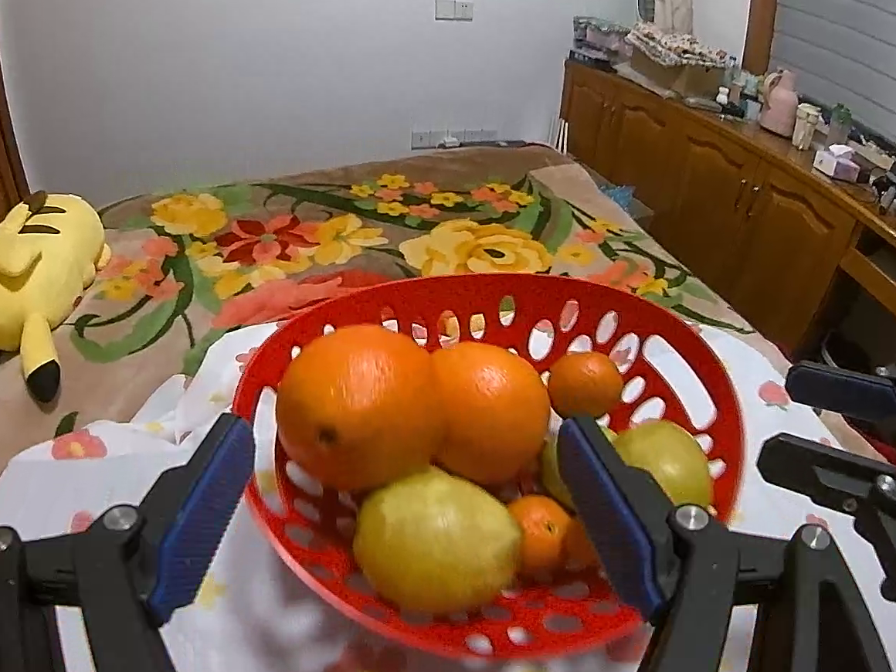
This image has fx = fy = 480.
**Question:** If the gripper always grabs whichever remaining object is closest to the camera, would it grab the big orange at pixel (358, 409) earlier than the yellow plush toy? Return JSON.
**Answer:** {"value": "yes"}

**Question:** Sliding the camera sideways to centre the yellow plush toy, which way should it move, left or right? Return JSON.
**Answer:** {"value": "left"}

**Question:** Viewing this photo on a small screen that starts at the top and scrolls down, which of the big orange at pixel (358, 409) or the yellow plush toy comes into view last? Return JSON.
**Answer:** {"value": "the big orange"}

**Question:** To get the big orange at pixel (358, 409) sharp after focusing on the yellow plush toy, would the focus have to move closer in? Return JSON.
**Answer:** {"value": "yes"}

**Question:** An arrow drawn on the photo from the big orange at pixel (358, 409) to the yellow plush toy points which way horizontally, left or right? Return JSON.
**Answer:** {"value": "left"}

